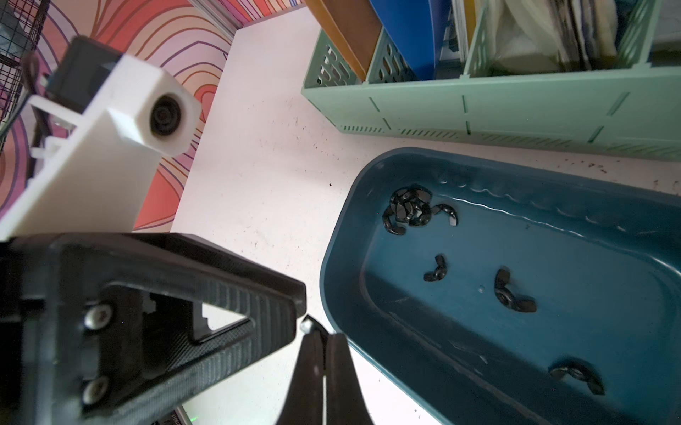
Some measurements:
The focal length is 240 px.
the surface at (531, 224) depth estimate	199 mm.
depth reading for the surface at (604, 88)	136 mm.
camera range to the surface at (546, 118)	174 mm.
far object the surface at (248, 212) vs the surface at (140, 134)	The surface at (248, 212).
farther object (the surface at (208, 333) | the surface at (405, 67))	The surface at (405, 67).
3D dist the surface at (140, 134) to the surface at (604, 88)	234 mm.
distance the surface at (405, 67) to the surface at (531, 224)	189 mm.
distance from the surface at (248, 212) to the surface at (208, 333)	329 mm.
